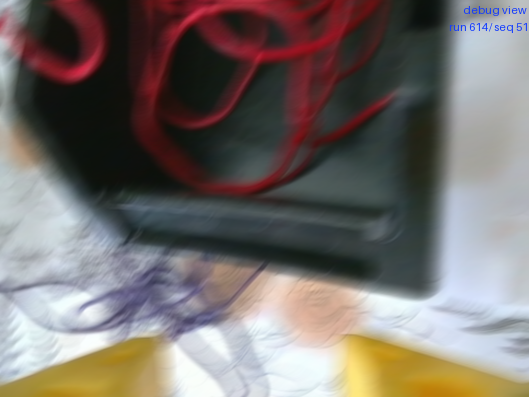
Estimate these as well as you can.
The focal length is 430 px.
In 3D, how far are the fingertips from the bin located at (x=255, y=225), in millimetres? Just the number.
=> 41
